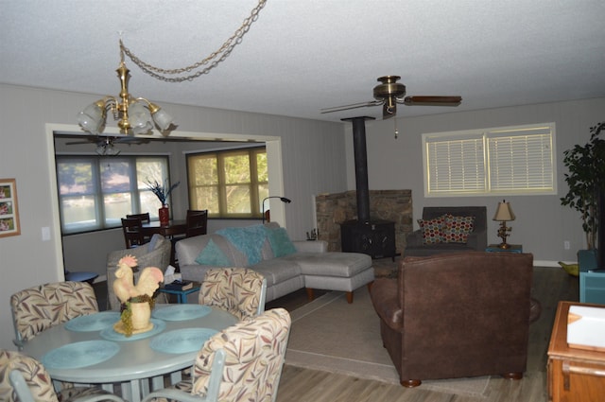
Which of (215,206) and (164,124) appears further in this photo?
(215,206)

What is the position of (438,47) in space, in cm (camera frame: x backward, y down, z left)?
(-341, -107, -94)

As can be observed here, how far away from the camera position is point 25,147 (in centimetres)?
404

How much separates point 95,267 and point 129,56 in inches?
224

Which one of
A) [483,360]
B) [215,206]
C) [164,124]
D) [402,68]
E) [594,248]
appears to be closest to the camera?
[164,124]

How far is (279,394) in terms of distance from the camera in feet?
11.2

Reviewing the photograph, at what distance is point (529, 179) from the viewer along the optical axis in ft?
23.4

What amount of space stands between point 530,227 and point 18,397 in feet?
22.7

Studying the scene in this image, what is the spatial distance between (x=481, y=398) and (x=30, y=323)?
9.42ft

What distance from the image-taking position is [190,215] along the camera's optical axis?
27.2ft

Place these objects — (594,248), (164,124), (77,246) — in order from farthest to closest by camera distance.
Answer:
(77,246) > (594,248) > (164,124)

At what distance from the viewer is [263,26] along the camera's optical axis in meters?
2.72

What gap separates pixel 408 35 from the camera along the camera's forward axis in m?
3.06

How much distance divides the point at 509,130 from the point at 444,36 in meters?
4.60

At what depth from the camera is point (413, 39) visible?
315 centimetres

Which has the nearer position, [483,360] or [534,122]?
[483,360]

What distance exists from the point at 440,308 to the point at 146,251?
10.8 ft

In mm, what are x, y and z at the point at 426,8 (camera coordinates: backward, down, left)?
(-2555, -1006, -649)

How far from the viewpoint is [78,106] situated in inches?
176

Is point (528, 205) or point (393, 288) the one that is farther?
point (528, 205)

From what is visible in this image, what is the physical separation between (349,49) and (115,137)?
4625 millimetres

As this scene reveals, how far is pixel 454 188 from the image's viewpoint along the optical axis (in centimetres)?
773

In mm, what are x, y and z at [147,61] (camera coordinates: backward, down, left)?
(-3375, -964, 1065)
